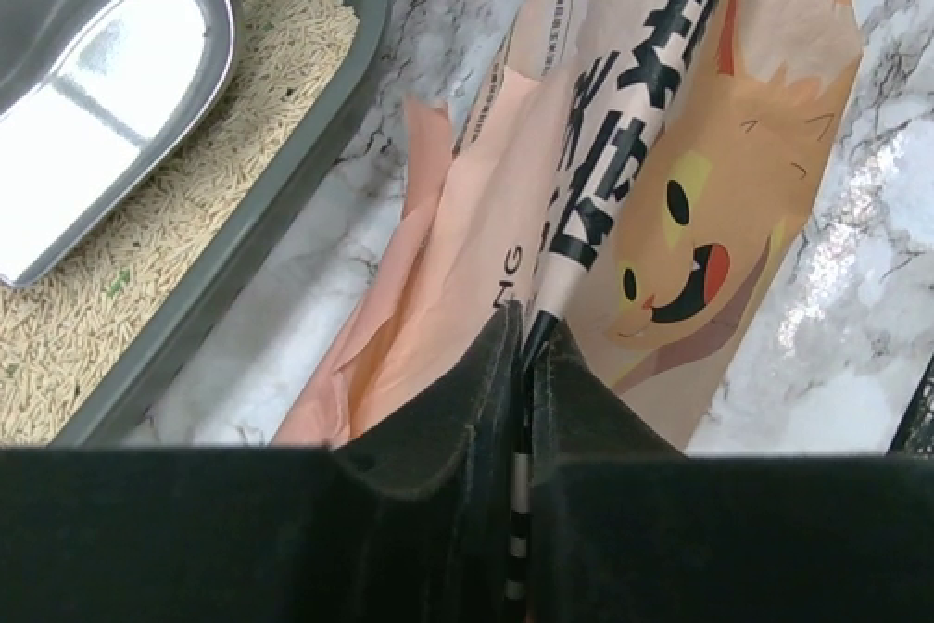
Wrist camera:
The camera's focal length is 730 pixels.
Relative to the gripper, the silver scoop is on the left.
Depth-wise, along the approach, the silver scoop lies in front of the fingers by 15.1 centimeters.
